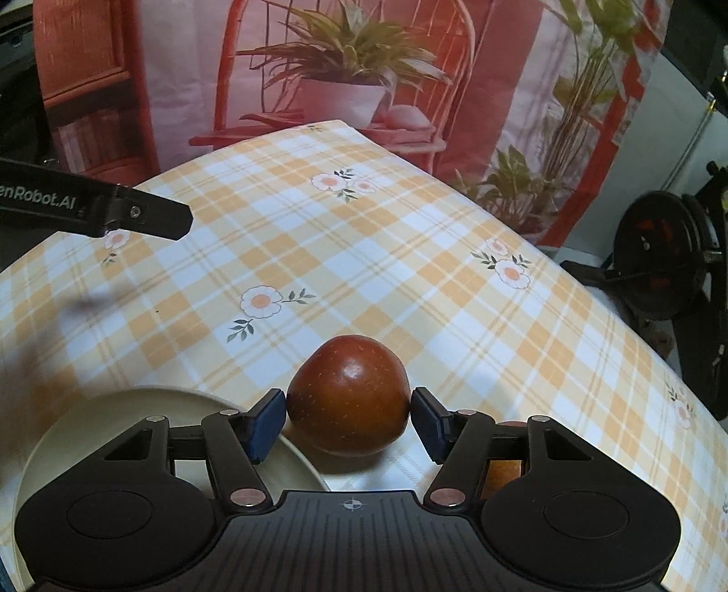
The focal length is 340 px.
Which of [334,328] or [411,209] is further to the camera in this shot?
[411,209]

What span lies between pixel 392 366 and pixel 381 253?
0.550 feet

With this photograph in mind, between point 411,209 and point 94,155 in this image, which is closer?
point 411,209

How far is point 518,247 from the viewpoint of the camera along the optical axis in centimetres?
33.4

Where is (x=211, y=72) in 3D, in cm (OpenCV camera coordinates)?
(-21.2, -37.8, 38.8)

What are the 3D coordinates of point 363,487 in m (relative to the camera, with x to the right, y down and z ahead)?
(0.008, 0.094, 0.173)

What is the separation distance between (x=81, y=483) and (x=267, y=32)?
1.814 ft

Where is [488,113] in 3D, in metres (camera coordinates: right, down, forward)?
(0.267, -0.392, 0.525)

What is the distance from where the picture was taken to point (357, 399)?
0.129 meters

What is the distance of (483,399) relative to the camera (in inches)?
8.49

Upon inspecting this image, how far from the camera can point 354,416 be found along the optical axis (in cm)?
12.8

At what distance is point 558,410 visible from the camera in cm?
21.6

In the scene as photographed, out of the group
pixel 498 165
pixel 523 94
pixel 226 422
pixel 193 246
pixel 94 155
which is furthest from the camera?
pixel 498 165

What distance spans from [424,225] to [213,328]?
22.1 cm

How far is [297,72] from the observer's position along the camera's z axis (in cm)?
42.3

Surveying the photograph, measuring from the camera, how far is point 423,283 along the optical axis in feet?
0.899

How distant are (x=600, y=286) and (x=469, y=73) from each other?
1.064m

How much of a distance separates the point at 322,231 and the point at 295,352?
4.98 inches

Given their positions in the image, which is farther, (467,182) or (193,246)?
(467,182)

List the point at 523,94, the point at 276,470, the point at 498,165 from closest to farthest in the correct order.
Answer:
the point at 276,470, the point at 523,94, the point at 498,165

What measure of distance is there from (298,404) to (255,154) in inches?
13.78

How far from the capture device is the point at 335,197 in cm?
33.3

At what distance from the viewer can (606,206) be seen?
40.14 inches
